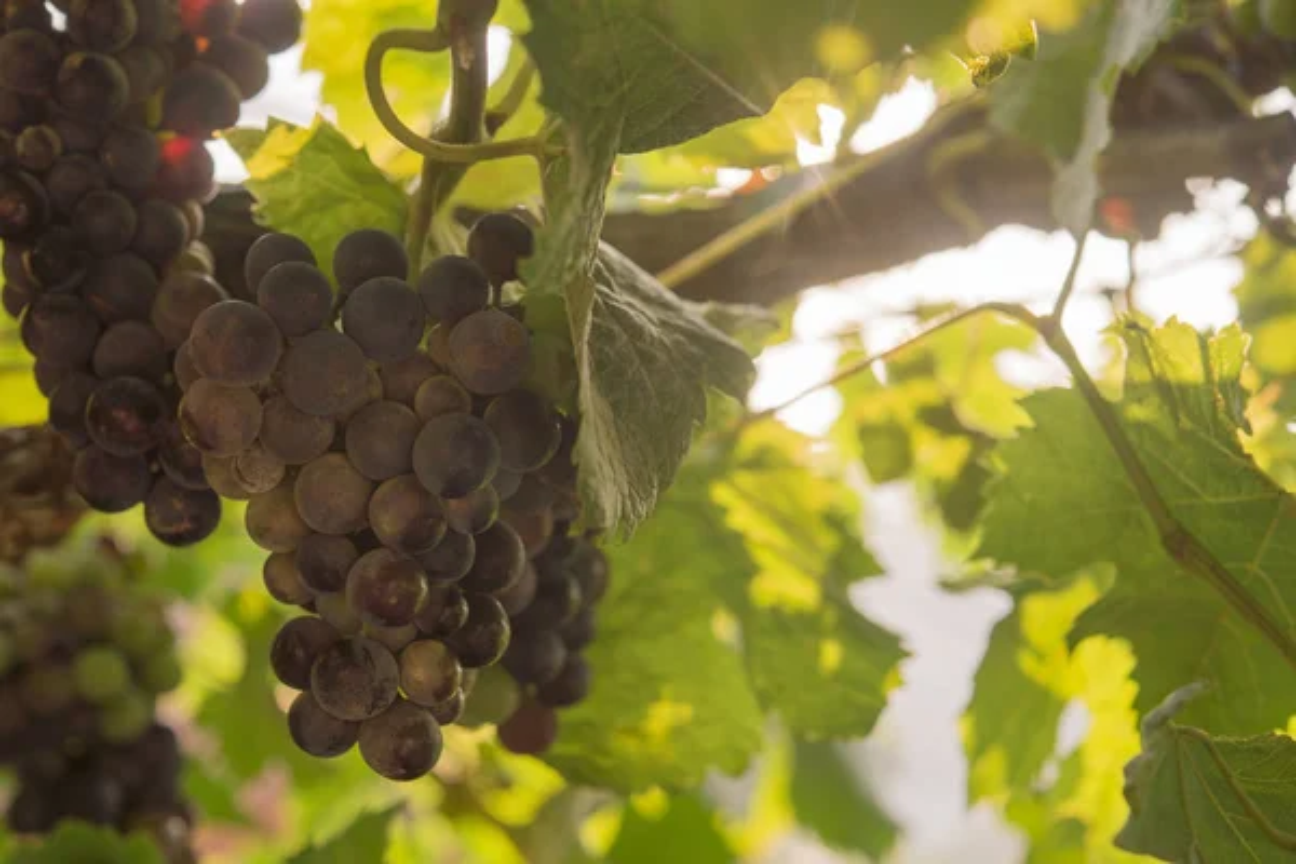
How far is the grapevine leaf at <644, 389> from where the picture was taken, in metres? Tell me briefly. In this image, the depth of the grapevine leaf at <644, 389> is roughly 0.390 m.
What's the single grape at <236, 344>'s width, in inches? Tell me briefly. Measured across, the single grape at <236, 344> comes to 0.7 in.
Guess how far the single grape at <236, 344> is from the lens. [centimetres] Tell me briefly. Relative to the camera, the single grape at <236, 344> sits at a depth of 36.4 cm.
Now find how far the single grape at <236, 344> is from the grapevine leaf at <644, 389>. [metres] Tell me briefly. From the grapevine leaf at <644, 389> to the single grape at <236, 344> it is 0.083 m.
